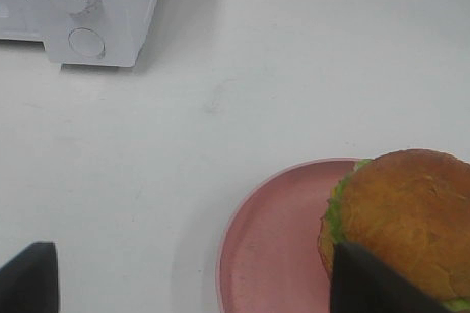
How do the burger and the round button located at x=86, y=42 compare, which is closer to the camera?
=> The burger is the nearer one.
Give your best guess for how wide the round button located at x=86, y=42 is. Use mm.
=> Roughly 36 millimeters.
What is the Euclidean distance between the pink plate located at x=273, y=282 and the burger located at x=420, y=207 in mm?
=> Estimated: 119 millimeters.
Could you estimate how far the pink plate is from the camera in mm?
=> Its depth is about 371 millimeters.
